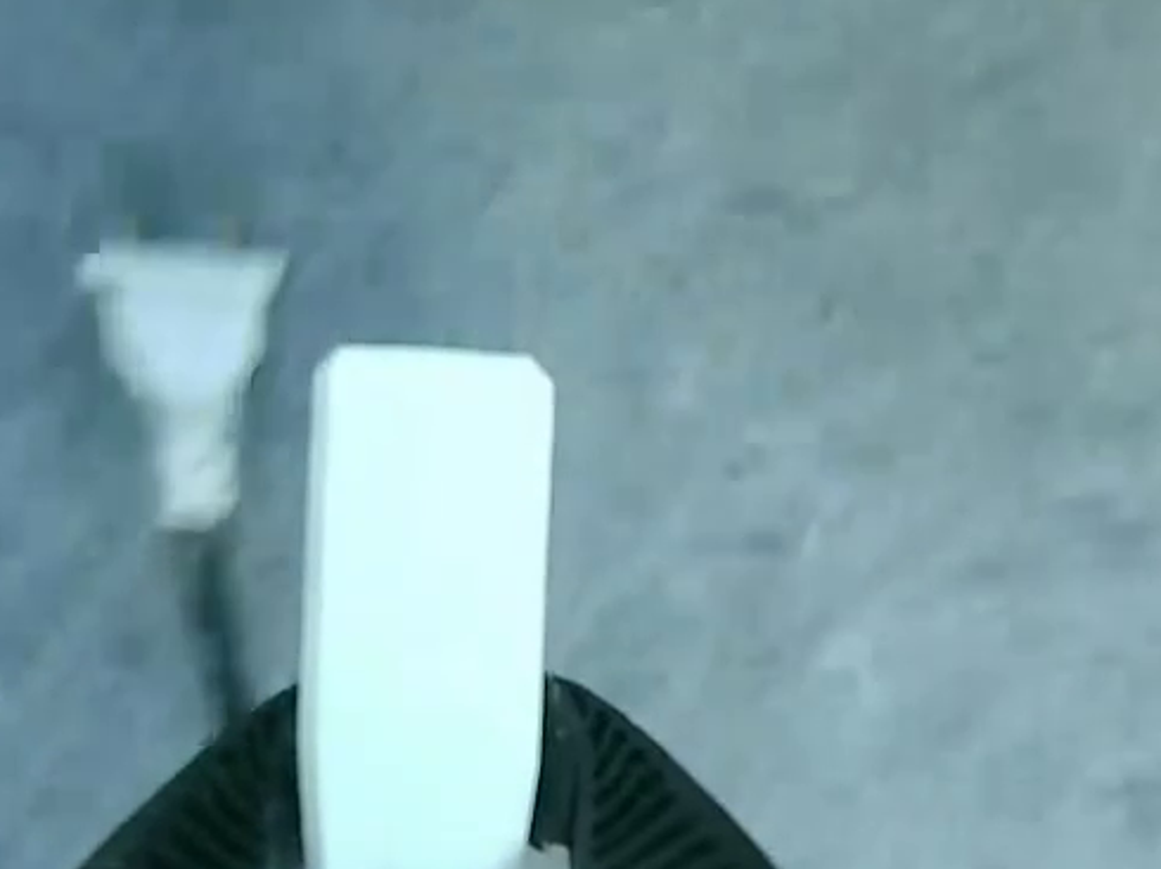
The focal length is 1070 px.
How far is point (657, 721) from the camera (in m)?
0.168
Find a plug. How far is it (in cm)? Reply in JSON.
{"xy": [181, 306], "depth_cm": 14.3}
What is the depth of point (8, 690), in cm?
16.6
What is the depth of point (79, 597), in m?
0.162
